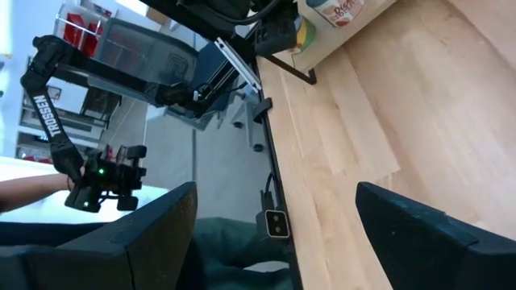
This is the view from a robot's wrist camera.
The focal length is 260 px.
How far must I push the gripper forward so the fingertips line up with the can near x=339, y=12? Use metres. 0.316 metres.
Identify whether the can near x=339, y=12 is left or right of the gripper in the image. Right.
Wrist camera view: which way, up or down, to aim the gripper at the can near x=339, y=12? Up.
